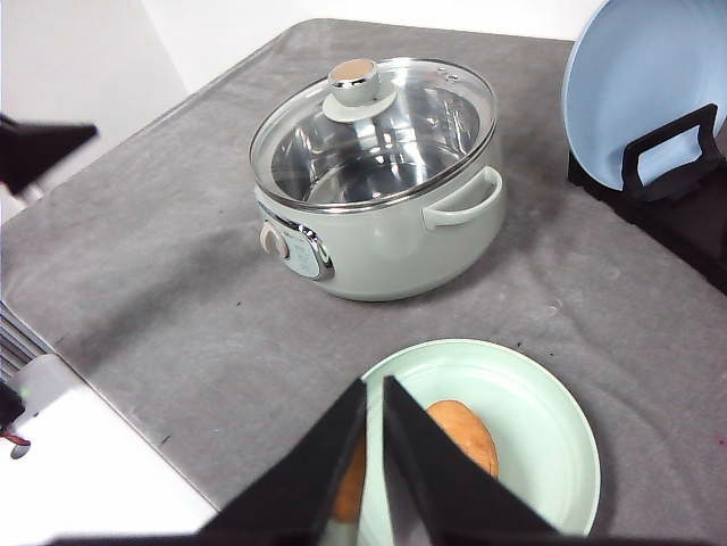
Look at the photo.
<question>Estimate the distance that separates the spot at pixel (223,39) and the spot at pixel (151,40). (in inches) Roughly is fine. Tell me briefly.</question>
<answer>My estimate is 12 in.</answer>
<question>How far is the spot at pixel (151,40) beyond the spot at pixel (34,133) as seen from the camera (inches)? Roughly is fine. Tell me briefly.</question>
<answer>The spot at pixel (151,40) is 44 in farther back.</answer>
<question>Depth to the spot at pixel (451,216), please. (in inches) Roughly is fine. Tell me briefly.</question>
<answer>That's 16 in.</answer>
<question>So how far away from us is the spot at pixel (128,314) in this picture (inches)? Roughly is fine. Tell me briefly.</question>
<answer>Somewhere near 23 in.</answer>
<question>Of the two, the spot at pixel (521,204) and the spot at pixel (145,489), which is closest to the camera? Tell me briefly.</question>
<answer>The spot at pixel (145,489), I think.</answer>
<question>Roughly how far is the spot at pixel (34,133) from the spot at pixel (451,216) in the actual scene (inches)? Roughly is fine. Tell me briefly.</question>
<answer>Somewhere around 12 in.</answer>
<question>Find the real distance, not the image one, between the spot at pixel (128,314) and the spot at pixel (145,489). (in inches) Roughly is fine. Tell me briefly.</question>
<answer>approx 9 in</answer>
<question>the depth at the spot at pixel (223,39) (inches)? Roughly is fine. Tell me briefly.</question>
<answer>About 52 in from the camera.</answer>
